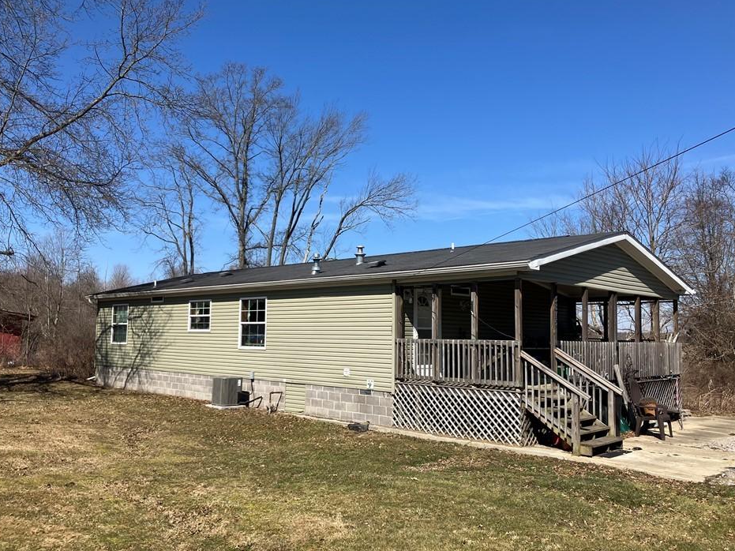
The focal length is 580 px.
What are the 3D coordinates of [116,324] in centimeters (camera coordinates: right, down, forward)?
(-824, 159, 1888)

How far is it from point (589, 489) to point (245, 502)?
13.2 feet

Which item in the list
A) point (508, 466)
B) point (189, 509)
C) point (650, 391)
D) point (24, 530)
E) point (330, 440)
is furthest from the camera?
point (650, 391)

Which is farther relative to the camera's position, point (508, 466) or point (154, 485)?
point (508, 466)

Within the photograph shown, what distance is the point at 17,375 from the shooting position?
66.1 feet

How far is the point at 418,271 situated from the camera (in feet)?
35.7

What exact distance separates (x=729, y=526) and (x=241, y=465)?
5.72 m

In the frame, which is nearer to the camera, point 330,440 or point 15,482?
point 15,482

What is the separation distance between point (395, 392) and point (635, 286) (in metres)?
6.73

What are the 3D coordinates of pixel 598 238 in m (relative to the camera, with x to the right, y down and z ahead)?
(4.72, -0.77, 11.97)

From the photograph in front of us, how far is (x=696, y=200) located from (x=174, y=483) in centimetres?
2349

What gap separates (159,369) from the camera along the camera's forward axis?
677 inches

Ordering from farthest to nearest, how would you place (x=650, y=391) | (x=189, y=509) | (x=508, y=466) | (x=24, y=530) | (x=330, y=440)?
1. (x=650, y=391)
2. (x=330, y=440)
3. (x=508, y=466)
4. (x=189, y=509)
5. (x=24, y=530)

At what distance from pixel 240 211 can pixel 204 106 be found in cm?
1757

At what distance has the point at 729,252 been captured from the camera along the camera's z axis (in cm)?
2220

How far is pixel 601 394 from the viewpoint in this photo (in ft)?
32.8

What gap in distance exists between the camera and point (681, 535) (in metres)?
5.49

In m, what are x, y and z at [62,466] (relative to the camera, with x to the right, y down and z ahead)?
(-3.94, 2.47, 7.43)

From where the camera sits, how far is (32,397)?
14.8m

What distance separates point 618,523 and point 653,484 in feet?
6.45

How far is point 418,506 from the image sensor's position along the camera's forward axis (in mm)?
6120

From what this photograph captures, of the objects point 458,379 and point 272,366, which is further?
point 272,366

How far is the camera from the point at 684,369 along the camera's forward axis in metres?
19.5
